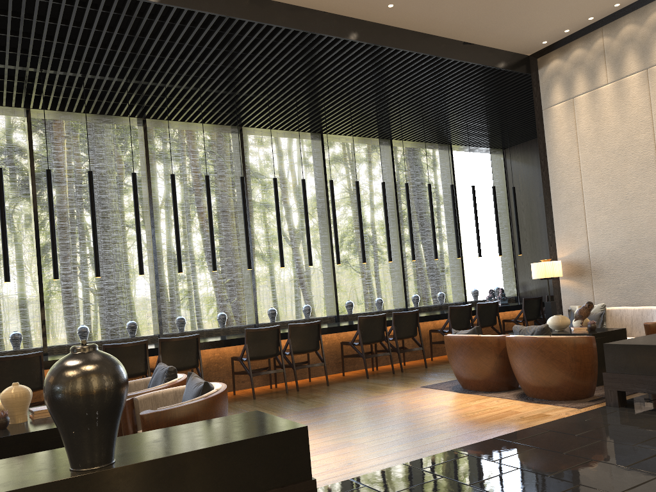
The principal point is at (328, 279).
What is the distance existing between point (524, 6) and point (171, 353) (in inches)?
219

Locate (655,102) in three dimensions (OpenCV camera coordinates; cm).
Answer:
(371, -200, 643)

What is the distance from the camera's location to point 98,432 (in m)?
2.15

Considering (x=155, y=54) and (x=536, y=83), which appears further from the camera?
(x=536, y=83)

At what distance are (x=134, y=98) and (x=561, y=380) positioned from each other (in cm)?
667

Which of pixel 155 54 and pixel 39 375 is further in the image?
pixel 155 54

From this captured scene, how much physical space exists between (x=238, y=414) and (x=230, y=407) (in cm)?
336

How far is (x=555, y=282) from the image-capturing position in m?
7.68

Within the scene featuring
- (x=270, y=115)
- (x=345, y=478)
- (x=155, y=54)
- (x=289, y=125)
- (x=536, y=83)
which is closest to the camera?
(x=345, y=478)

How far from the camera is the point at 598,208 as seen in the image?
710 centimetres

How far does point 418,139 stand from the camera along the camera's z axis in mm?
10722

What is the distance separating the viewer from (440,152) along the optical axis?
11565 mm

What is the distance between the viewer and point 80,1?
5.27 metres

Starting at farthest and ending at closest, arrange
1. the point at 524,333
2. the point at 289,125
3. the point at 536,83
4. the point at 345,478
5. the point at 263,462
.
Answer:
the point at 289,125, the point at 536,83, the point at 524,333, the point at 345,478, the point at 263,462

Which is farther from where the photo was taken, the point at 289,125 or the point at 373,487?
the point at 289,125

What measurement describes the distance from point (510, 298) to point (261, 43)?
25.8 ft

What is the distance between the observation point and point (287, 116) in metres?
8.77

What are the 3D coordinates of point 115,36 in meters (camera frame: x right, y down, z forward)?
(-2.34, -2.67, 6.24)

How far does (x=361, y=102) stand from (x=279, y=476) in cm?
697

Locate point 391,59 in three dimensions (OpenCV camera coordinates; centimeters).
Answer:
(79, -271, 700)

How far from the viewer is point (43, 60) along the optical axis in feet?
21.8

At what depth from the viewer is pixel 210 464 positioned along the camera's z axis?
2.35 meters

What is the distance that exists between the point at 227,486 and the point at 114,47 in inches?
214
